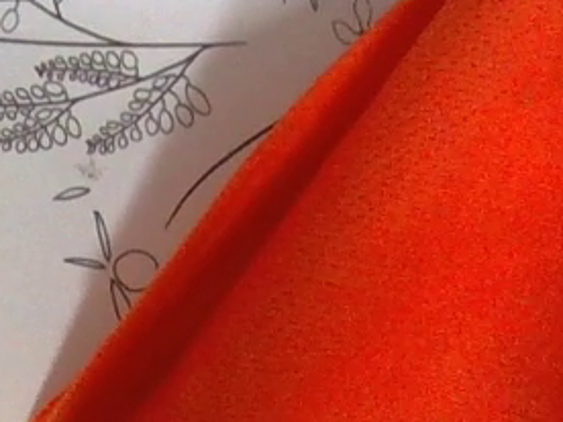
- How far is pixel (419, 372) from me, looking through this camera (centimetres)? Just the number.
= 11.2
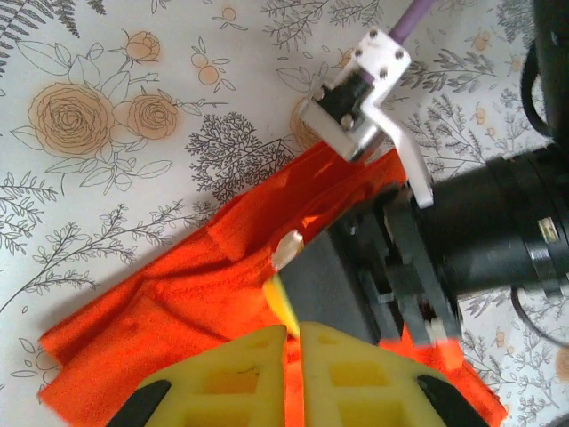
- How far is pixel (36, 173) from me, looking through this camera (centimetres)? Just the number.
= 18.1
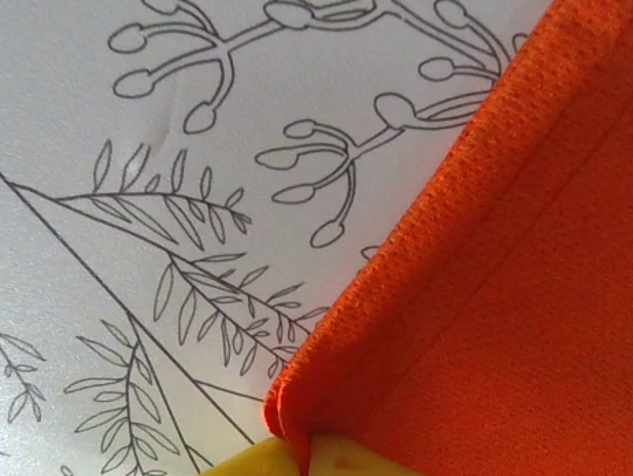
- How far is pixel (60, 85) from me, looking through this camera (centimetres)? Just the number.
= 6.9
